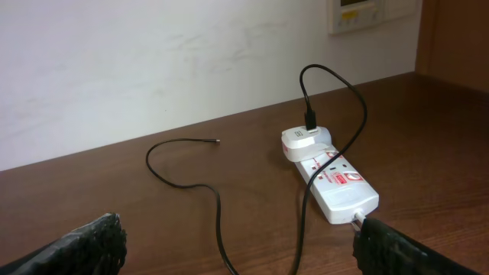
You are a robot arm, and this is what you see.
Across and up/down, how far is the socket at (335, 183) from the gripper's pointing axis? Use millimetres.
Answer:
Shift 117 millimetres to the right and 113 millimetres down.
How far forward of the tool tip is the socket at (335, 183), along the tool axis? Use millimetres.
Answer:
190 millimetres ahead.
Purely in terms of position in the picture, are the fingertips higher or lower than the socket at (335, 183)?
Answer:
In the picture, the fingertips appear lower than the socket at (335, 183).
